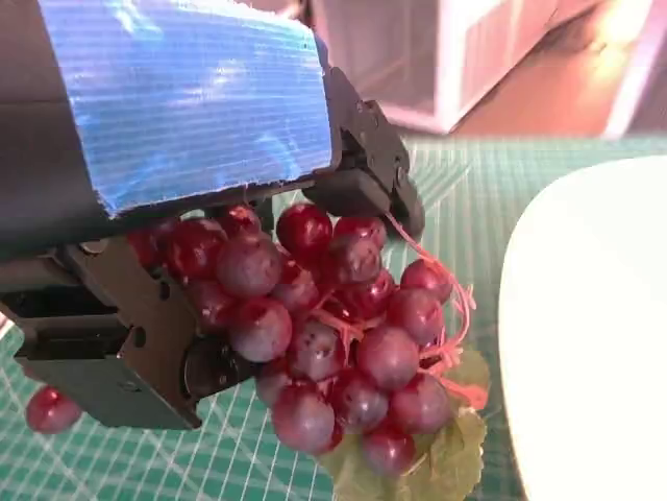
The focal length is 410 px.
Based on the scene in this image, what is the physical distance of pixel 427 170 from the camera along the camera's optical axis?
1.049 feet

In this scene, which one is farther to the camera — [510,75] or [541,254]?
[510,75]

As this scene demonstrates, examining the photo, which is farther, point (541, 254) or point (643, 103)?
point (643, 103)

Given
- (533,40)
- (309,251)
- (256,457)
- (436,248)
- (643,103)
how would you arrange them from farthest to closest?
(533,40), (643,103), (436,248), (256,457), (309,251)

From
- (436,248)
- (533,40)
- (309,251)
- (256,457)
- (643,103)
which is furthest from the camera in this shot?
(533,40)

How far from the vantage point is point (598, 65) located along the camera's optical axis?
2.113m

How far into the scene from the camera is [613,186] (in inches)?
7.96

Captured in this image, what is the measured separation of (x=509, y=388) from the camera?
12.8 cm

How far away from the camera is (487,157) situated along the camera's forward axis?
322 mm

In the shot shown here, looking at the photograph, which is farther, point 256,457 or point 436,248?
point 436,248

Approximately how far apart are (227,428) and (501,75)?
2.182 meters

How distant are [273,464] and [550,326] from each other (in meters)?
0.138

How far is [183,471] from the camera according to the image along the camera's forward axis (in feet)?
0.583

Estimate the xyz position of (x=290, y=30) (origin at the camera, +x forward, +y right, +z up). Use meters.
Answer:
(0.073, -0.007, 0.040)

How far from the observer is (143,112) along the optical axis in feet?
0.177

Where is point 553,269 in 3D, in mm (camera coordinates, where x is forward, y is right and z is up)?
(190, 104, -8)

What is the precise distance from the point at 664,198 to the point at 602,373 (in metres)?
0.096

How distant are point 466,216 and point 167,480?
0.227 metres

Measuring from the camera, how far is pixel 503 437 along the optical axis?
0.172 m

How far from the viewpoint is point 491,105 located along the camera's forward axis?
6.337ft

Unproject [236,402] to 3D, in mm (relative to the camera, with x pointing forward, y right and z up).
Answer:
(198, -47, -72)

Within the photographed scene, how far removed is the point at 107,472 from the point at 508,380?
176 millimetres

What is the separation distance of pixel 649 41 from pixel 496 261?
1258mm
